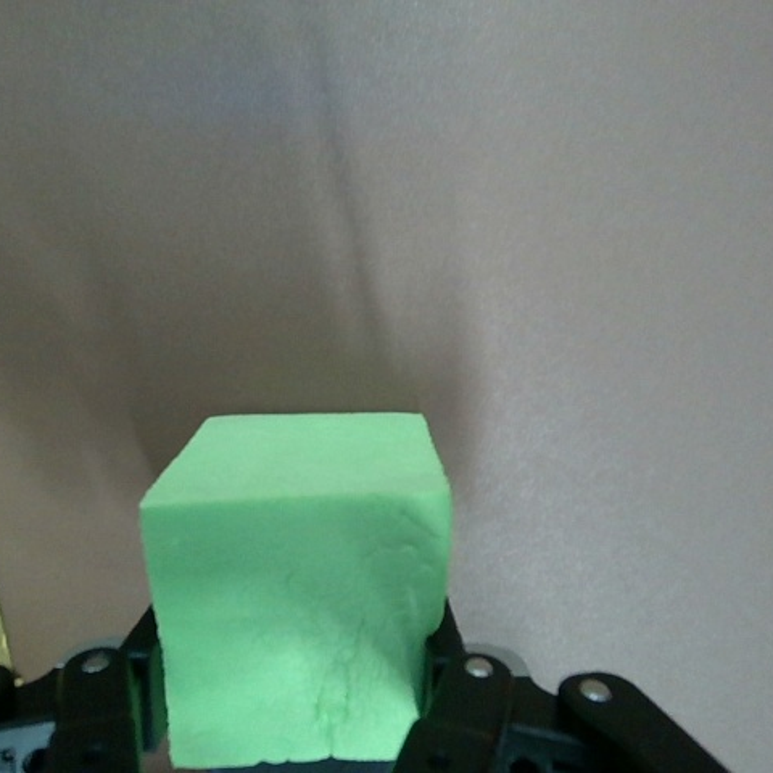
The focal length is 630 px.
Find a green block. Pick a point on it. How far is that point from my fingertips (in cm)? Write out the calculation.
Where the fingertips would meet: at (305, 629), depth ≈ 16.4 cm
Green block: at (298, 530), depth ≈ 11.8 cm
Forward = object depth − fingertip depth = 11.8 − 16.4 = -4.6 cm
Right of the fingertips ≈ 0.2 cm
Down from the fingertips ≈ -3.6 cm
Straight-line distance = √(forward² + right² + down²) = √((-4.6)² + 0.2² + (-3.6)²) = 5.8 cm
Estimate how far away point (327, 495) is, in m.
0.12
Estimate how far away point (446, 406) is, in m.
0.17
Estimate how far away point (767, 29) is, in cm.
14.9
